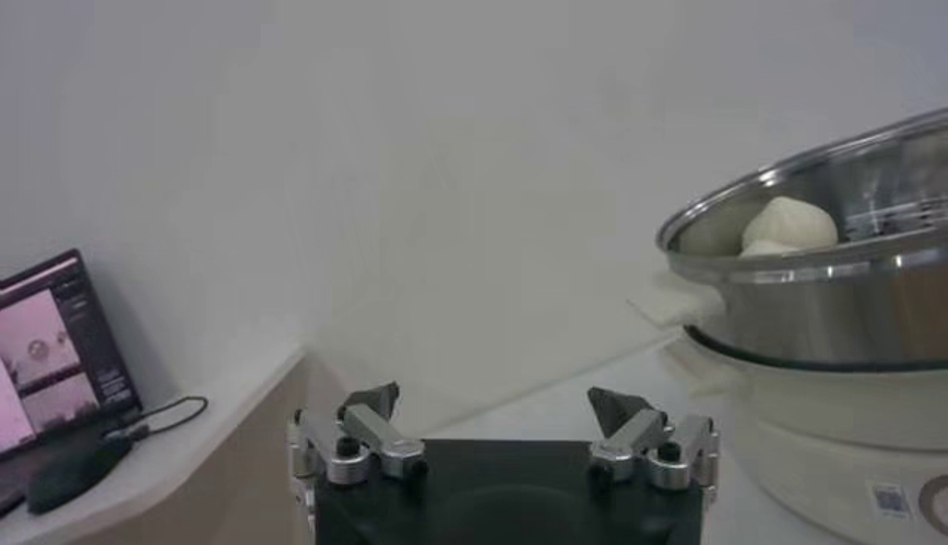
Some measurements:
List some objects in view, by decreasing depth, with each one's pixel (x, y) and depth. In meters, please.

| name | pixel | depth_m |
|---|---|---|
| black laptop | [65, 382] | 0.742 |
| black computer mouse | [68, 476] | 0.470 |
| white steamed bun | [759, 248] | 0.439 |
| white steamed bun | [796, 224] | 0.428 |
| white electric cooker | [861, 456] | 0.299 |
| metal steamer pot | [877, 299] | 0.250 |

